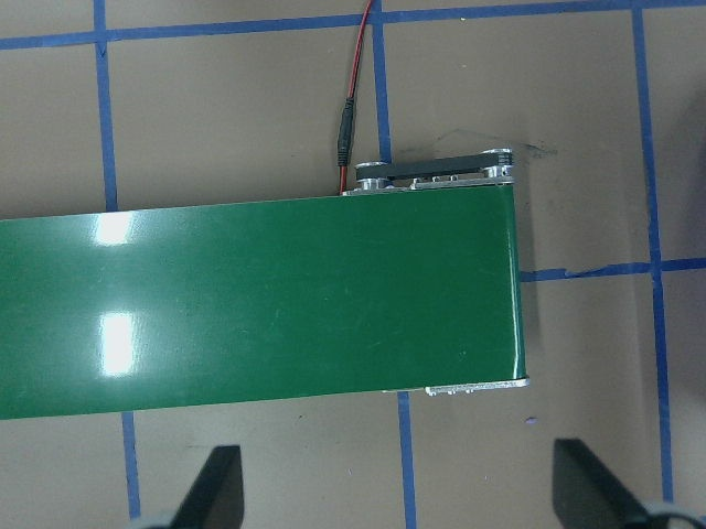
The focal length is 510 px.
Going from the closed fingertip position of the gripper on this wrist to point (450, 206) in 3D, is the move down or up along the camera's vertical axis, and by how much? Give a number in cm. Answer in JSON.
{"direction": "up", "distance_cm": 10.2}

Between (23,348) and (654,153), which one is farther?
(654,153)

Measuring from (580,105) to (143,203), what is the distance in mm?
400

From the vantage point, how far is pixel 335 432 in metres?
0.46

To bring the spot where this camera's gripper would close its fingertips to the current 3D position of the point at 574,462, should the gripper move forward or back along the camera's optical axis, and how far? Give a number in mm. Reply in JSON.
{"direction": "back", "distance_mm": 28}

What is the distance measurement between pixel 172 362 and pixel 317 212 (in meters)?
0.16

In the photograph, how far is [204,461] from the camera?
0.45 meters

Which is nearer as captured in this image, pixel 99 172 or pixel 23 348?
pixel 23 348

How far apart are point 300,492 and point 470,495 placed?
0.505 ft

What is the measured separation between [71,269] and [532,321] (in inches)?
15.16

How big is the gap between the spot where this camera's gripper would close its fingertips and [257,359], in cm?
24.6

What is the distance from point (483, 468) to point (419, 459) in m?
0.06

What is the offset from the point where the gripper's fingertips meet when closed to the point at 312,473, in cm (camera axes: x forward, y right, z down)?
(29.8, -5.3, 13.1)

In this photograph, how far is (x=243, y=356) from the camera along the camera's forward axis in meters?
0.39

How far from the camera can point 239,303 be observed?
1.275ft

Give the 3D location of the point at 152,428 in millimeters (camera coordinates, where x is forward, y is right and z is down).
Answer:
(451, -183, 148)

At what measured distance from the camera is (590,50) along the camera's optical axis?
1.508 feet

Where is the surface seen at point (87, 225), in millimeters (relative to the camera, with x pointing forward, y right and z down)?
(382, -204, -27)

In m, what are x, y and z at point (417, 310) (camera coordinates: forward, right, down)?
(0.393, 0.045, 0.038)

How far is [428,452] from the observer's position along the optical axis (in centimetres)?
46.1

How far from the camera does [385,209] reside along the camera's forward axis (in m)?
0.39

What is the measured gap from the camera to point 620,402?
1.531 feet

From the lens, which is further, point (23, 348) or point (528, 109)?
point (528, 109)

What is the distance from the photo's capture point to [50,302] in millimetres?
382

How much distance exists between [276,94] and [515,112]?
8.45 inches
